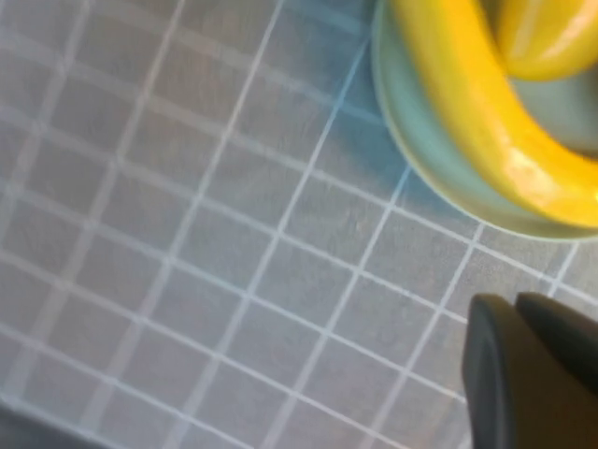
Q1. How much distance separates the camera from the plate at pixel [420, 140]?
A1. Approx. 29.2 centimetres

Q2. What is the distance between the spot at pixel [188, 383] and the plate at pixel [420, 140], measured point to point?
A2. Approx. 18.5 centimetres

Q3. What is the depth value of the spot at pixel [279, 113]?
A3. Approx. 30.0 centimetres

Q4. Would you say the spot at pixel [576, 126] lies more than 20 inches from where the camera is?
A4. No

